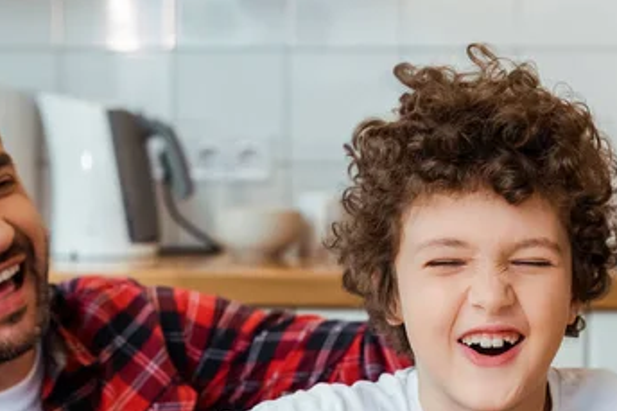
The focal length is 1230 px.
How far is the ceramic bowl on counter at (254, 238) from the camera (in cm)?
252.3
